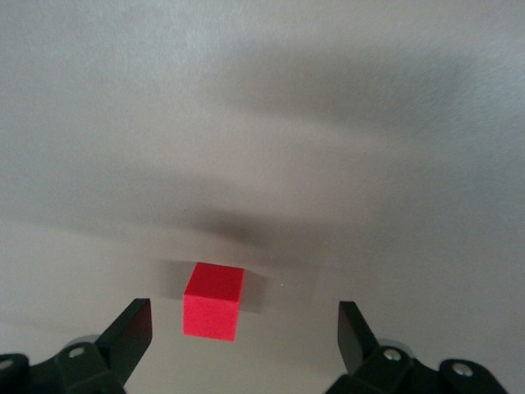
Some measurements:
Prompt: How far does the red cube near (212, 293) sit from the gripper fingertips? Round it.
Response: Approximately 4 cm.

